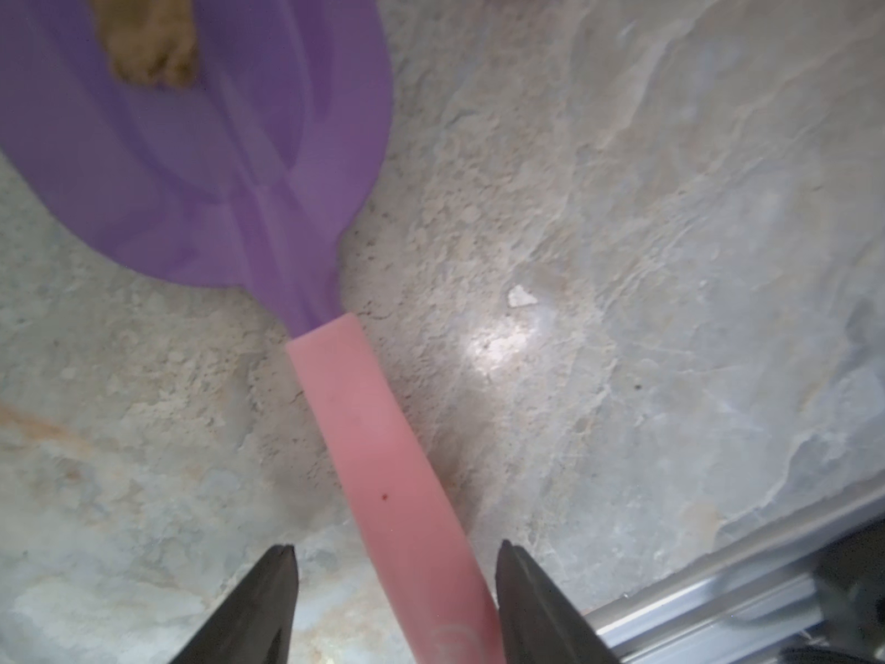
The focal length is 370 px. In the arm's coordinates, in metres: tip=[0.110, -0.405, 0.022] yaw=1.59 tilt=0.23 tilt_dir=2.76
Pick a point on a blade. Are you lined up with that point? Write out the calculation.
Blade: at (169, 160)
Going straight down, the gripper lands at: (399, 560)
Error right in the image: about -0.047 m
Error up in the image: about 0.090 m
Image right, in the arm's axes = (cos(yaw), sin(yaw)) = (cos(1.59), sin(1.59)) = (-0.019, 1.000)
Image up, in the arm's axes = (-sin(yaw), cos(yaw)) = (-1.000, -0.019)
Move = error right * image right + error up * image up = -0.047 * (-0.019, 1.000) + 0.090 * (-1.000, -0.019) = (-0.089, -0.049) m
New position = tip + move = (0.110, -0.405) + (-0.089, -0.049) = (0.021, -0.454) m
Distance to move = sqrt((-0.089)^2 + (-0.049)^2) = 0.102 m
Lined up (within 0.02 m)? 0.102 >= 0.02, so no
